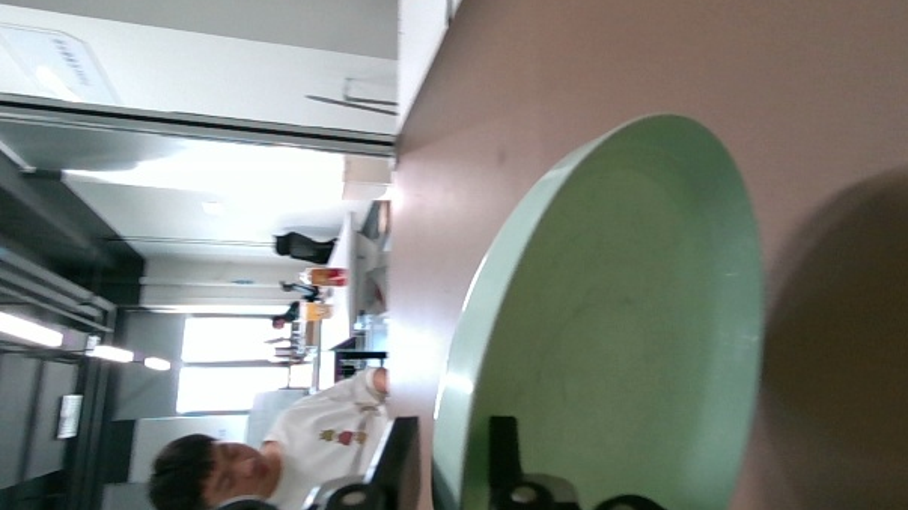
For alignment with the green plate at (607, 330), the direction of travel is right.
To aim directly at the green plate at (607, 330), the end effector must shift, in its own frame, up.
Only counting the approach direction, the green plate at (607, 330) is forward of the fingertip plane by 4.9 centimeters.
